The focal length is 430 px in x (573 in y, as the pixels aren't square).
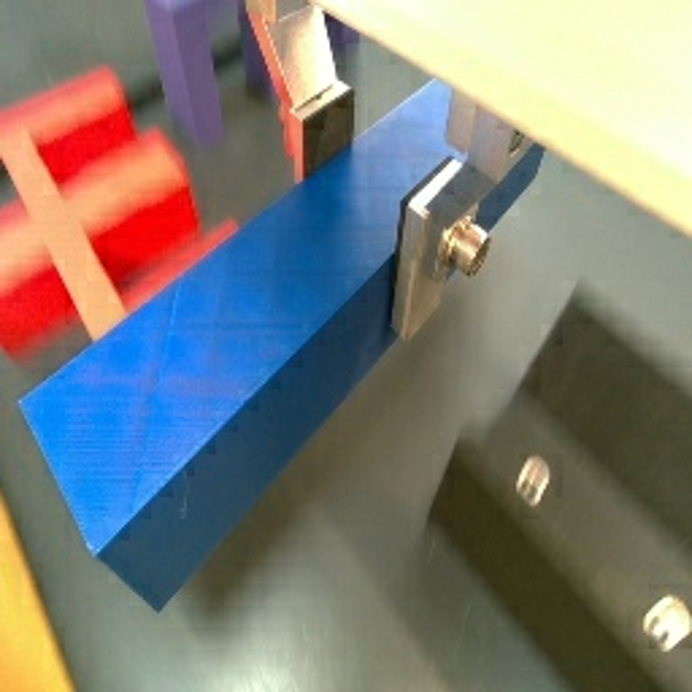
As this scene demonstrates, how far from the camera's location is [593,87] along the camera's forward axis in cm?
4.9

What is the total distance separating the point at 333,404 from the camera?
128 mm

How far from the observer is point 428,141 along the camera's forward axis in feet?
0.471

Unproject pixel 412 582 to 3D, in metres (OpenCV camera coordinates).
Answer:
(0.027, 0.063, 0.151)

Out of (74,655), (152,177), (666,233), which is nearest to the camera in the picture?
(74,655)

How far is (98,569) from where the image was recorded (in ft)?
0.500

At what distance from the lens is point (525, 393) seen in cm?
17.8

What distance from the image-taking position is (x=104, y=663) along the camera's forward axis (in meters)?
0.139

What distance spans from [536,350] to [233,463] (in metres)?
0.155

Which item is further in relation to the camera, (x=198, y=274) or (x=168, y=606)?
(x=168, y=606)

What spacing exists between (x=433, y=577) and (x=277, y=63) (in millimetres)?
137

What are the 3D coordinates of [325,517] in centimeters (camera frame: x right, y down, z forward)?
(-0.5, 4.8, 16.2)

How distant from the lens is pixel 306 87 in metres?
0.126

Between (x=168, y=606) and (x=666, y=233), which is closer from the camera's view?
(x=168, y=606)

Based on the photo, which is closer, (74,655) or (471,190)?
(471,190)

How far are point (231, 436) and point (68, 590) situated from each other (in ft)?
0.335

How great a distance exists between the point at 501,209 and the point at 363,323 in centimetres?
8.6

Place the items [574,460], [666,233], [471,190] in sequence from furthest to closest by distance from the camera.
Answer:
[666,233]
[574,460]
[471,190]

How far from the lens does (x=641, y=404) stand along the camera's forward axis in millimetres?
155

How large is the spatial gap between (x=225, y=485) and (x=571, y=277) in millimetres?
198

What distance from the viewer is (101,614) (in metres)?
0.145

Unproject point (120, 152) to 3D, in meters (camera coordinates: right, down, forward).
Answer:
(-0.132, -0.089, 0.255)

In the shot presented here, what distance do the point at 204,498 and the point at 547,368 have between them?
14.0cm
